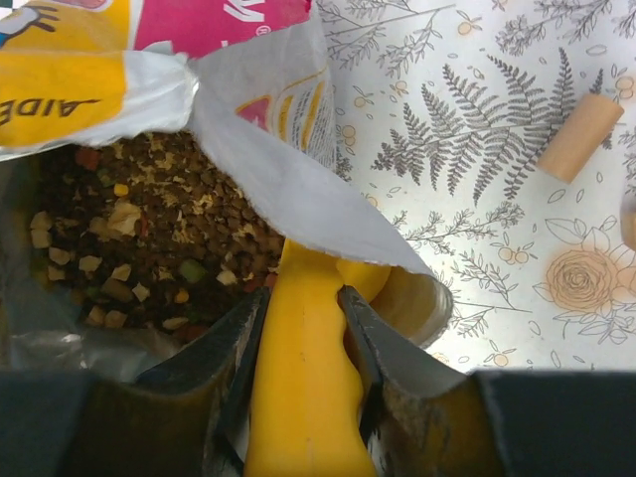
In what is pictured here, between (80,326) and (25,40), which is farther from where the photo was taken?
(80,326)

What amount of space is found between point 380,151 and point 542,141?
0.366 feet

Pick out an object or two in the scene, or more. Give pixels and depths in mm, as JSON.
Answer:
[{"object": "yellow scoop", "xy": [309, 388], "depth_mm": 85}]

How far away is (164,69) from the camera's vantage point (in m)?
0.137

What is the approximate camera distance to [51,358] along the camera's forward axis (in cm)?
24.5

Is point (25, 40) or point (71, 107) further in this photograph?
point (25, 40)

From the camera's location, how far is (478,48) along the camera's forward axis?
301 mm

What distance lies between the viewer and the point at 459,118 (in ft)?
1.016

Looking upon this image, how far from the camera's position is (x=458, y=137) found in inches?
12.23

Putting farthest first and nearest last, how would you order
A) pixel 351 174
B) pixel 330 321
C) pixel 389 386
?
pixel 351 174 > pixel 330 321 > pixel 389 386

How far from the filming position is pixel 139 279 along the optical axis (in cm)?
30.0

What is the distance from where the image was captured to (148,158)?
0.933 ft

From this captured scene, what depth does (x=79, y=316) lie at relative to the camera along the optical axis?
0.952 feet

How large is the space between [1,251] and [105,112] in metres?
0.166

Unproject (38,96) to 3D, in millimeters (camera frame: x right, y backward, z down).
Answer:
(-88, -133, -45)

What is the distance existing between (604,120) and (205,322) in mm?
286

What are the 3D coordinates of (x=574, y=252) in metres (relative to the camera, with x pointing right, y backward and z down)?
(0.169, -0.286, 0.010)

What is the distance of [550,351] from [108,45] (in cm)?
32.1
